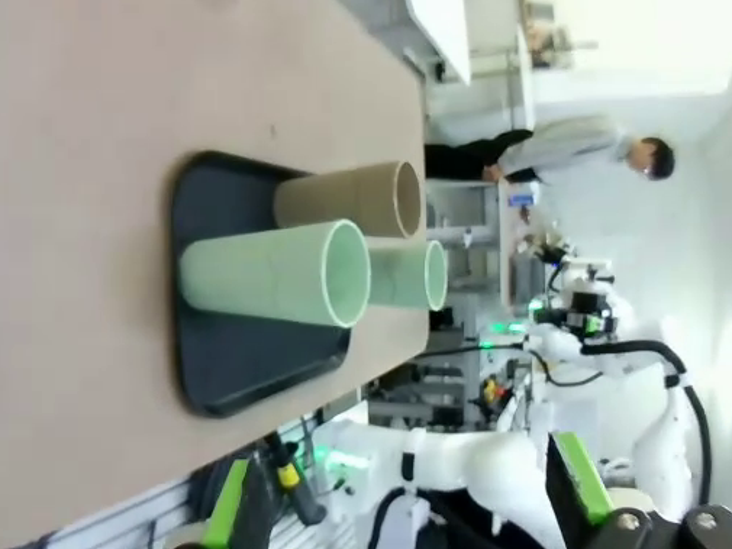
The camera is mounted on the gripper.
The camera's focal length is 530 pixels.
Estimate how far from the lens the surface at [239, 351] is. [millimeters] 548 mm
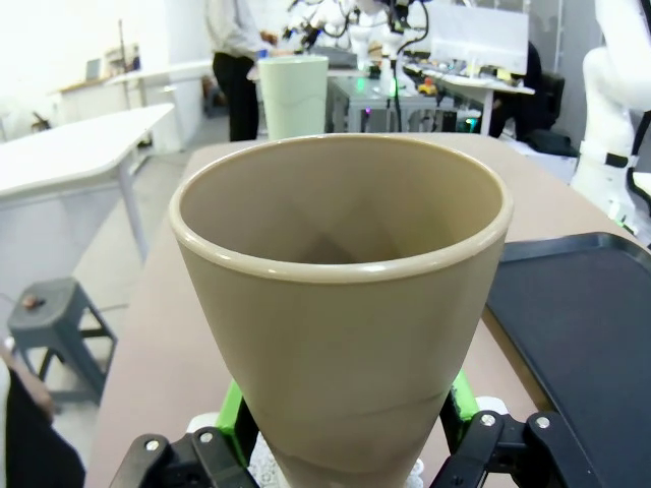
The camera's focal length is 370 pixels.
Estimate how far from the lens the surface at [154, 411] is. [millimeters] 203 mm
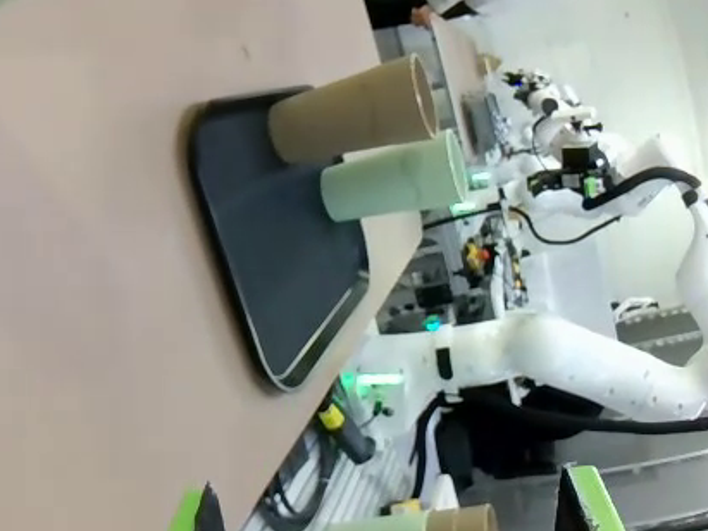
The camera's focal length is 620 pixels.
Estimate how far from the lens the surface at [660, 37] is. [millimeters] 4571 mm
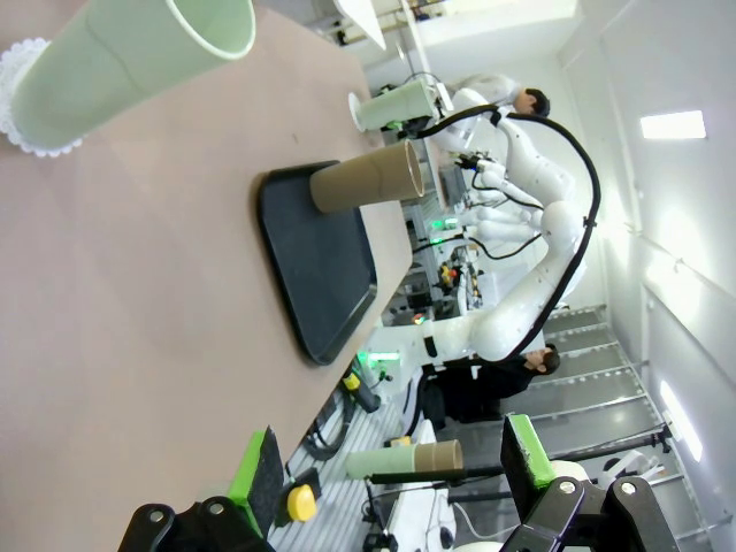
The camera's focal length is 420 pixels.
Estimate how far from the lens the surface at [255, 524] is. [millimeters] 99 mm
